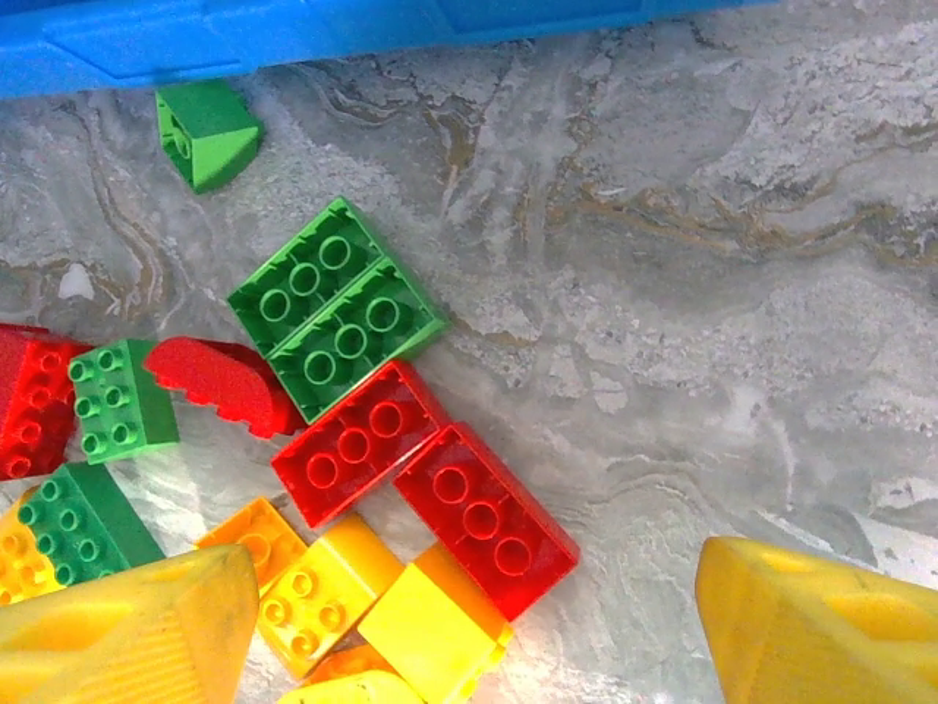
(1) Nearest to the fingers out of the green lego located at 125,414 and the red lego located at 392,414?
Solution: Nearer: the red lego
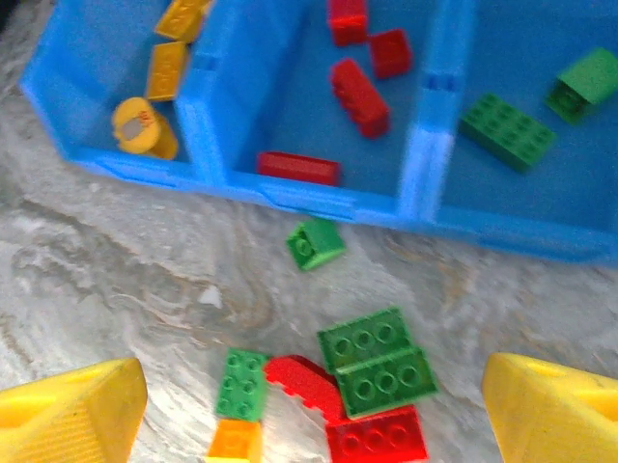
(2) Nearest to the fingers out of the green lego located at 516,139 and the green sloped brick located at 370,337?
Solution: Nearer: the green sloped brick
